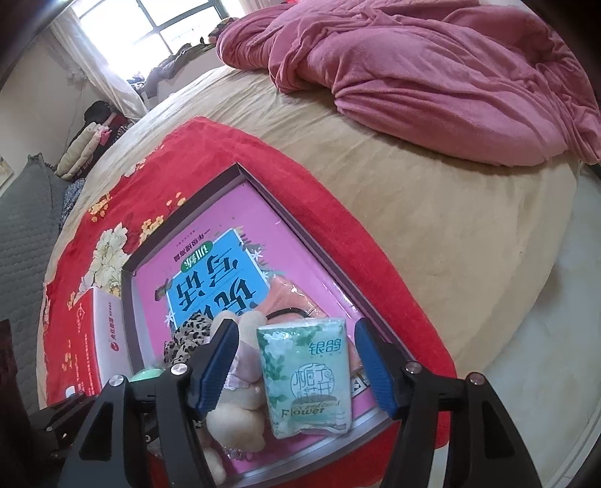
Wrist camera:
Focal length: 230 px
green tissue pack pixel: x=306, y=377
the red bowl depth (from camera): Red bowl not found
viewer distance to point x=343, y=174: 24.7 cm
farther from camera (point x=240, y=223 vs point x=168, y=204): Point x=168, y=204
